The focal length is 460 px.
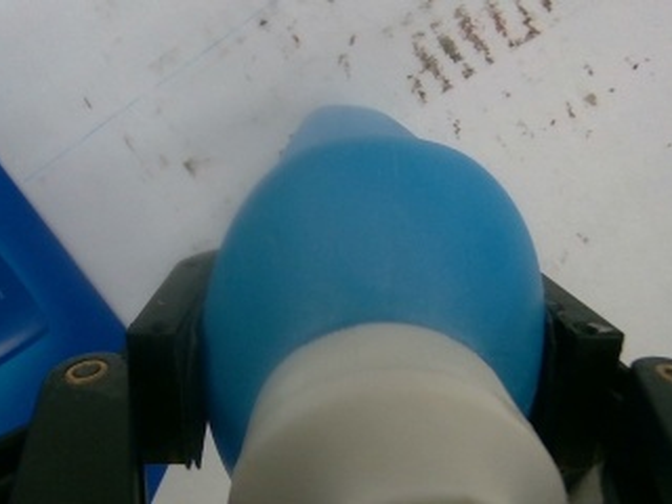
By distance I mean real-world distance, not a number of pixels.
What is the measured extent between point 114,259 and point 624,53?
10.65 inches

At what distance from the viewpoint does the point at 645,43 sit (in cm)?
21.8

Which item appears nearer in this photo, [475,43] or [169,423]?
[169,423]

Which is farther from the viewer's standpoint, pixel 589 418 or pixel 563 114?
pixel 563 114

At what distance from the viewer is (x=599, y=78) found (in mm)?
221

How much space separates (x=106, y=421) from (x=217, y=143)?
0.185 m

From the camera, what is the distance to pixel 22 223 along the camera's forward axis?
214 millimetres

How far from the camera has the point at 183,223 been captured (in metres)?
0.234

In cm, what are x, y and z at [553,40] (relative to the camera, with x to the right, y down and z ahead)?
(9.9, -9.7, 21.6)

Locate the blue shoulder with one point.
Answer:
(372, 261)

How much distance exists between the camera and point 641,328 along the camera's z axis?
261 mm

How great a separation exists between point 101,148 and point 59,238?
5.6 centimetres

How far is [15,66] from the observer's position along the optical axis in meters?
0.209

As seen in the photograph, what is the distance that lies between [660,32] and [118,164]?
0.263m

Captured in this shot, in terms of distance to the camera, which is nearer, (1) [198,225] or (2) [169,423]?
(2) [169,423]

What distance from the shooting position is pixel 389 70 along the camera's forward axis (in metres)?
0.216

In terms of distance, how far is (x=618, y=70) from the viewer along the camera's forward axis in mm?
220

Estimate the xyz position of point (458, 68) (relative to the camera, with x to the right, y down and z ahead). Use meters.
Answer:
(0.057, -0.086, 0.218)
